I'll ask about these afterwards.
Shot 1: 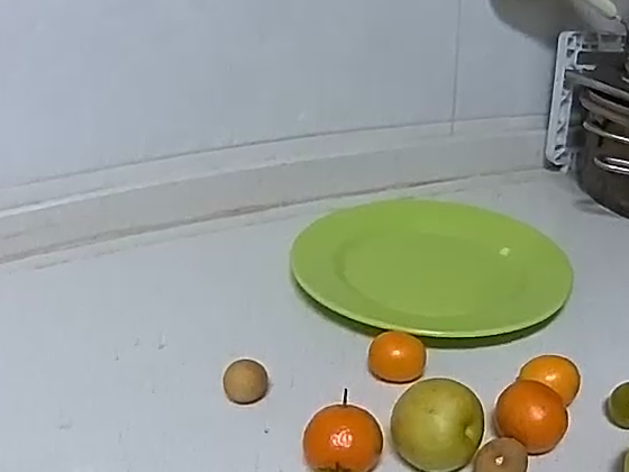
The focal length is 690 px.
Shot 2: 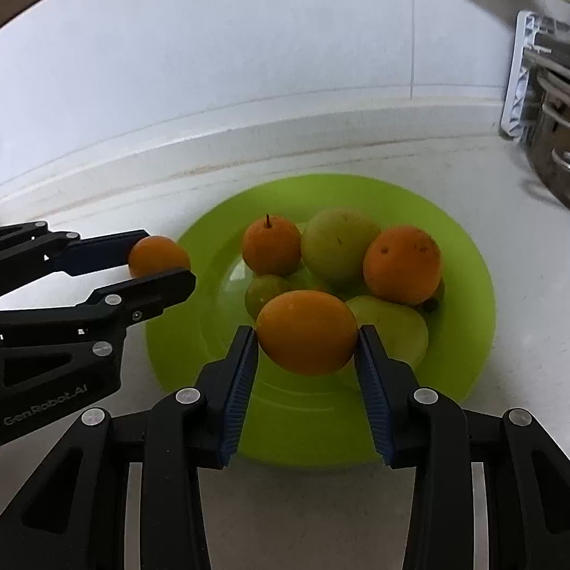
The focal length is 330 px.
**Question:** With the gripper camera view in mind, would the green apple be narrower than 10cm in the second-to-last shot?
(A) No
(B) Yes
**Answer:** B

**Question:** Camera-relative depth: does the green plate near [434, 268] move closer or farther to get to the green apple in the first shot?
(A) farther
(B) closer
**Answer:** B

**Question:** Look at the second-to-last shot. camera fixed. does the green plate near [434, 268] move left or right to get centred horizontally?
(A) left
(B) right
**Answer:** A

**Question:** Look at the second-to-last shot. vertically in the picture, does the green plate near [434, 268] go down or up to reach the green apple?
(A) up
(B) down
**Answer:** B

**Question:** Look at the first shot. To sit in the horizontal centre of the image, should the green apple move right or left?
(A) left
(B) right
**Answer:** A

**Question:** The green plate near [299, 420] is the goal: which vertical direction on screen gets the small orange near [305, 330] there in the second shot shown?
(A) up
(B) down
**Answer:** B

